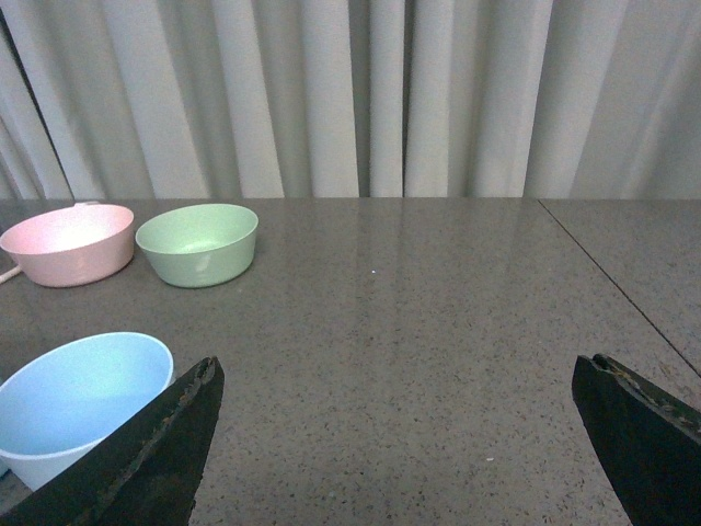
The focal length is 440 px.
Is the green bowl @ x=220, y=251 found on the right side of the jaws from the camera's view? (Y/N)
N
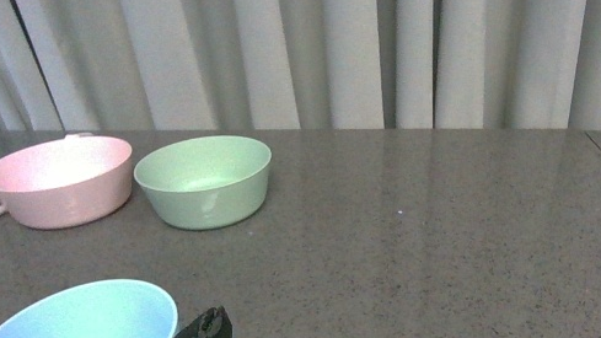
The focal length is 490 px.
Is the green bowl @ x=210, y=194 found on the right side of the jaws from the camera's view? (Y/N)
N
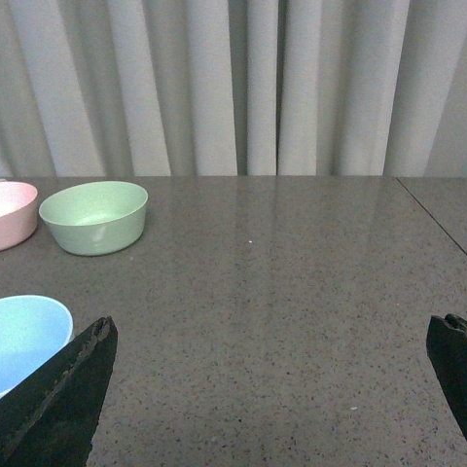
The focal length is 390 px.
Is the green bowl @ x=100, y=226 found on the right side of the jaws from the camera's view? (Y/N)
N
